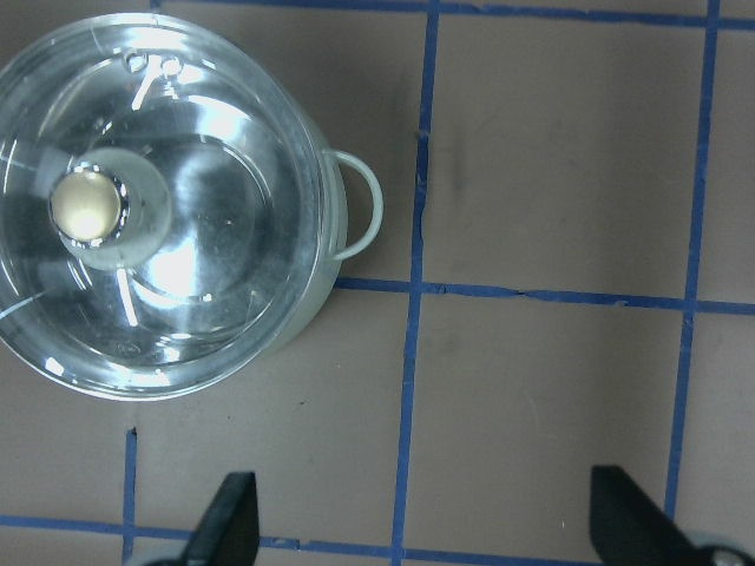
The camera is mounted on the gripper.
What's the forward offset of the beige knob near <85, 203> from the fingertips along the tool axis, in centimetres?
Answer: 13.6 cm
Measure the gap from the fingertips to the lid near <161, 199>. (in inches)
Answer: 9.2 in
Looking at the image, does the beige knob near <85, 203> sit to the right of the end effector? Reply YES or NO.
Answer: NO
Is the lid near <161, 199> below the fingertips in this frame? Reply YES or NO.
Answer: NO
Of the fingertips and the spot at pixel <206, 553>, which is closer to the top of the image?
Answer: the fingertips
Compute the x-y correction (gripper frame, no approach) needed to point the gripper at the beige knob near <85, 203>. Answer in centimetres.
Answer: 16.8 cm left / 8.8 cm up
